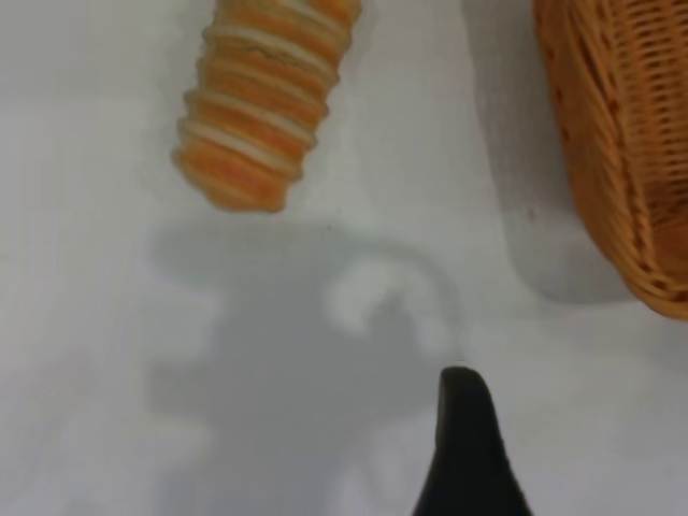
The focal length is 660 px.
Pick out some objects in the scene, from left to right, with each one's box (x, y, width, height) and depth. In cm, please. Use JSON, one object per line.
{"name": "golden brown bread", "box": [175, 0, 186, 212], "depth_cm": 29.0}
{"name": "brown wicker basket", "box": [534, 0, 154, 319], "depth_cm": 25.2}

